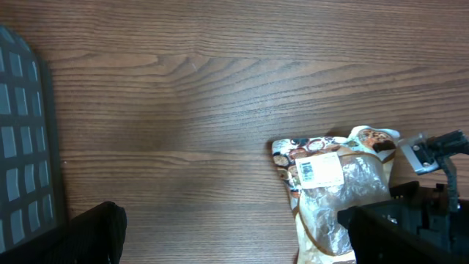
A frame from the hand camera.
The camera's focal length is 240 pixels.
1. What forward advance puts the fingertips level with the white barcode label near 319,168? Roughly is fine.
About 17 centimetres
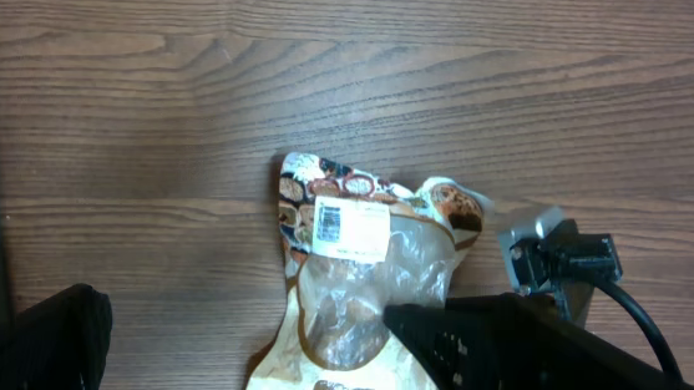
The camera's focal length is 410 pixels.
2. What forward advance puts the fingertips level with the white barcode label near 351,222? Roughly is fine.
About 15 centimetres
